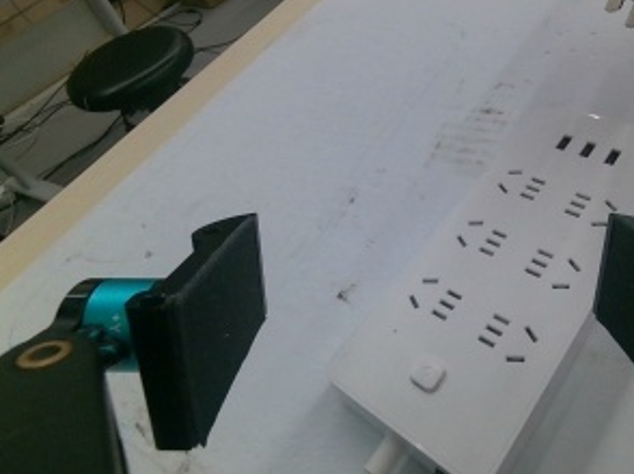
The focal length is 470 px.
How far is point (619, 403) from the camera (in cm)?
20.6
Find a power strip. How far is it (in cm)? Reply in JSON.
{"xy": [449, 365], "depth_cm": 20.2}
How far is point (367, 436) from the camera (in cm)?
22.0
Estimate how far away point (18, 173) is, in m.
1.495
